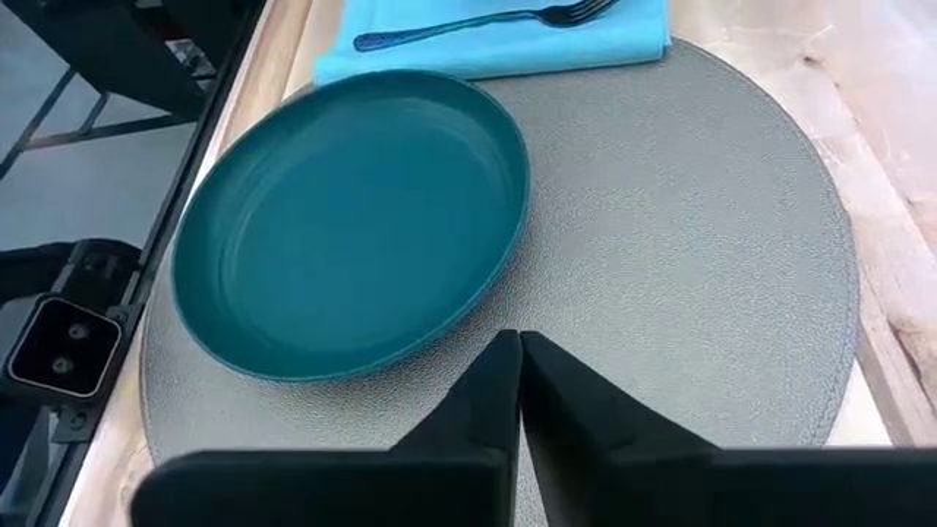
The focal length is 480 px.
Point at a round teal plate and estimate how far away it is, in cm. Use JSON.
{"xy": [352, 220], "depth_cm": 27.3}
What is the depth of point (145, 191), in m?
1.618
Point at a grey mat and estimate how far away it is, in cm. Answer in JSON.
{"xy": [703, 278], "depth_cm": 21.7}
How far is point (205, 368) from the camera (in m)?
0.252
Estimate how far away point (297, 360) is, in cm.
22.7
